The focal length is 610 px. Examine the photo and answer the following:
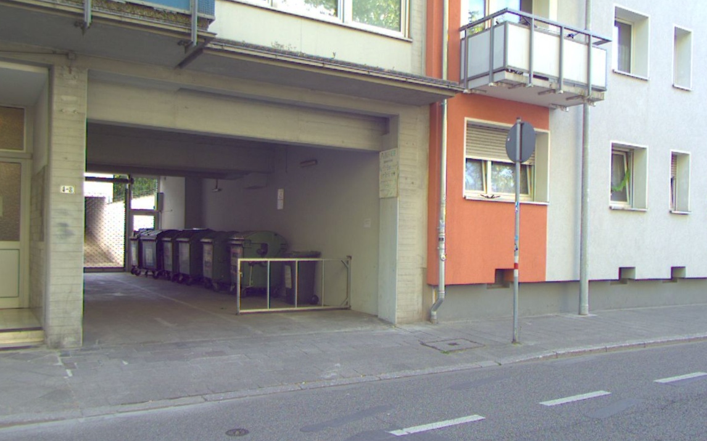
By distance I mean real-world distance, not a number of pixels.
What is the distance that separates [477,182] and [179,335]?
6.12 metres

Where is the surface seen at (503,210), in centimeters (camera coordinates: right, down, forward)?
(272, -17, 1120)

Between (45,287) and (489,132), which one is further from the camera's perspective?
(489,132)

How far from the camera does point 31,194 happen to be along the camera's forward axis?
30.6 feet

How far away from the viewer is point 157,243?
58.7 ft

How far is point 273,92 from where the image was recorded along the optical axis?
8966mm

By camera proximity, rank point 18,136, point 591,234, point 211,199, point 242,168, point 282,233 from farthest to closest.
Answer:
1. point 211,199
2. point 242,168
3. point 282,233
4. point 591,234
5. point 18,136

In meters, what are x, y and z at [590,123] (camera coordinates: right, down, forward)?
(4.79, -1.88, 12.57)

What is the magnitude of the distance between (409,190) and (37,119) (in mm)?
5713

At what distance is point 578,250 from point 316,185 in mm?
5374

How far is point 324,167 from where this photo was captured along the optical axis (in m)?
12.4

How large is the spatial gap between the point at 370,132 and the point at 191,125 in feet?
10.4

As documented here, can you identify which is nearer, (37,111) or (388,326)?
(37,111)

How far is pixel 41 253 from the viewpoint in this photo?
293 inches

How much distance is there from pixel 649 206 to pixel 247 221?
9550 mm

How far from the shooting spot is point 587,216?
1253cm

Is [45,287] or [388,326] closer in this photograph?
[45,287]

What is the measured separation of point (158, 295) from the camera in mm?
12111

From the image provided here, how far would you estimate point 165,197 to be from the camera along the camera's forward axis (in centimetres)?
2034

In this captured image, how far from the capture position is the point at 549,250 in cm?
1188

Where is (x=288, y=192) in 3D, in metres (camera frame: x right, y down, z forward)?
(-1.50, -0.61, 13.81)

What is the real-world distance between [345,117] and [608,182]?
21.6ft

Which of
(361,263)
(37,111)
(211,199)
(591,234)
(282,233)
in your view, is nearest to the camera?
(37,111)
